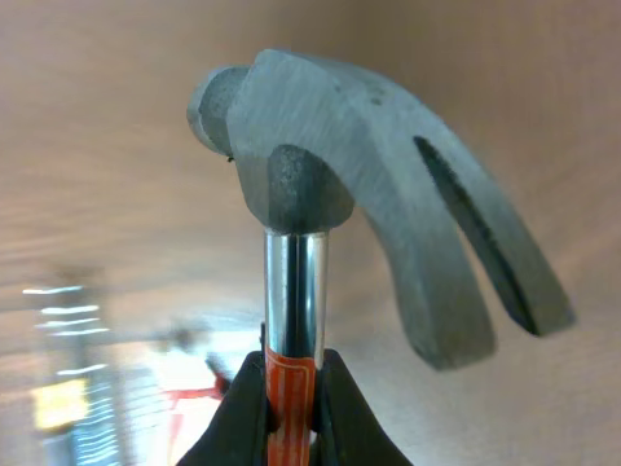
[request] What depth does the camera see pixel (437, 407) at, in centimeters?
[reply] 23.6 centimeters.
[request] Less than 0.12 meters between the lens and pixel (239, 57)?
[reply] No.
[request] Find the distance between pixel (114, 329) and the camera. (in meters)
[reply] 0.239 meters.
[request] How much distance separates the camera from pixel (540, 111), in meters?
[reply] 0.227 meters.
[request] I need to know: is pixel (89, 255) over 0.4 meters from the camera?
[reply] No.
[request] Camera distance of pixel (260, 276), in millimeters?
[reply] 235 millimeters.
